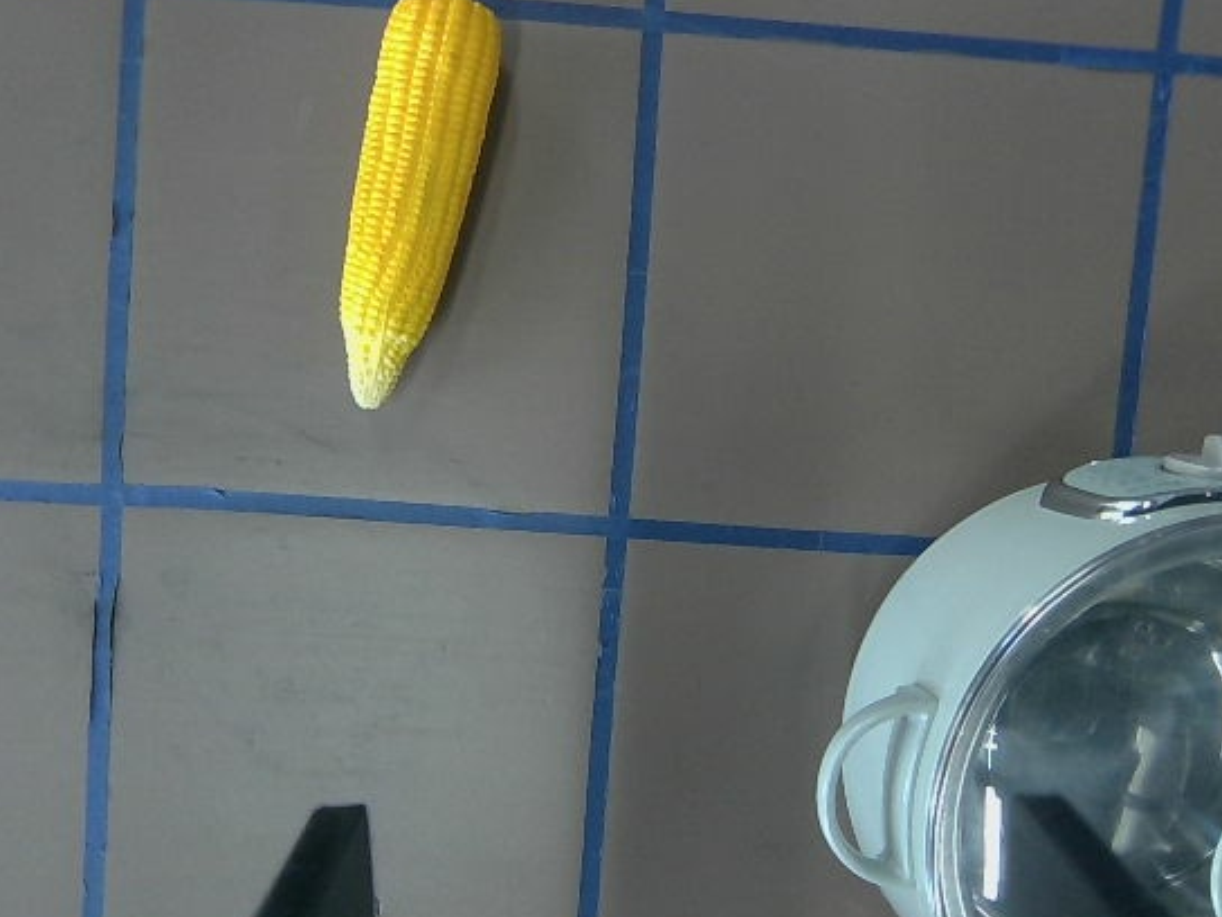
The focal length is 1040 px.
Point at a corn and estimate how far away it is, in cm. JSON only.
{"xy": [423, 178], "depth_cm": 44.6}
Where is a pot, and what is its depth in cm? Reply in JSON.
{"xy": [917, 650], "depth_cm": 41.1}
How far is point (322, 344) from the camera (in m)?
0.49
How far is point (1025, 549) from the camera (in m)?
0.40
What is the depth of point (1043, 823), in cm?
13.4
